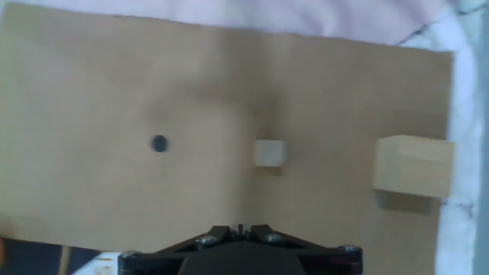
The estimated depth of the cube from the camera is 39.4 cm.
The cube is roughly 3.7 cm across.
